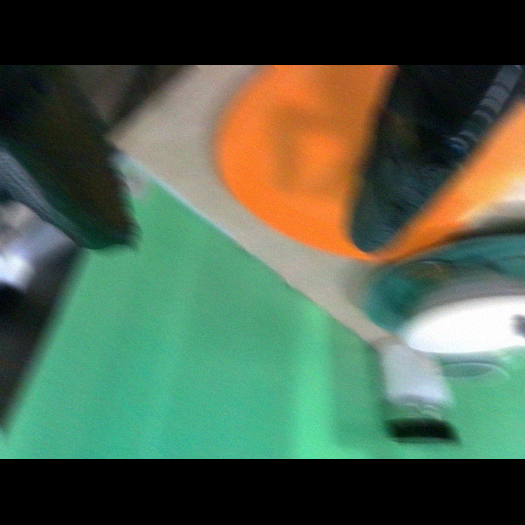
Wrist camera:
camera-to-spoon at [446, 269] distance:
0.348 m.
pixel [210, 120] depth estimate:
0.241 m.
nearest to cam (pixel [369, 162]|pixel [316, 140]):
Pixel [369, 162].
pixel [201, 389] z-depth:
0.267 m.
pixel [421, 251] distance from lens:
0.324 m.
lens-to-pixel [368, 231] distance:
0.090 m.
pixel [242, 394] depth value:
0.301 m.
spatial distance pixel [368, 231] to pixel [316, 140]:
0.174 m.
